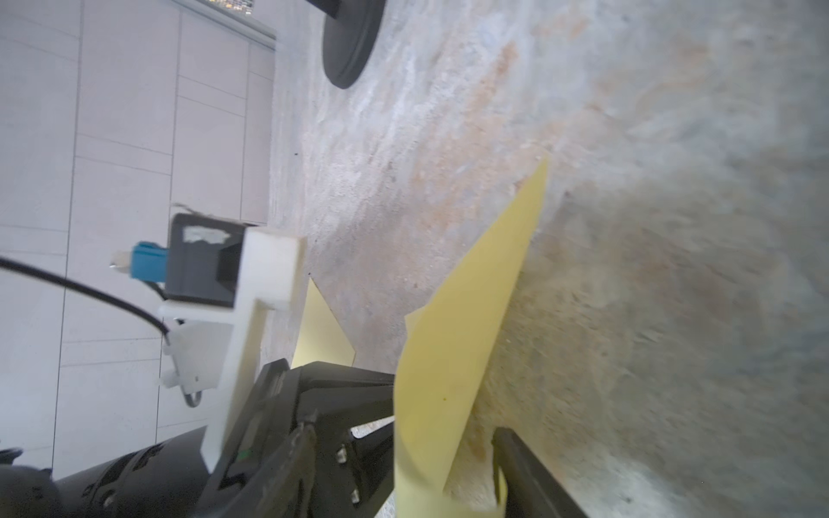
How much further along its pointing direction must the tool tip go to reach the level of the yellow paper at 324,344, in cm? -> 19.7 cm.
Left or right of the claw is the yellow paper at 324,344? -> Left.
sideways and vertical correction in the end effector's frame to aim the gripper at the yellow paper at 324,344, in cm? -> 8.9 cm to the left; 12.4 cm down.
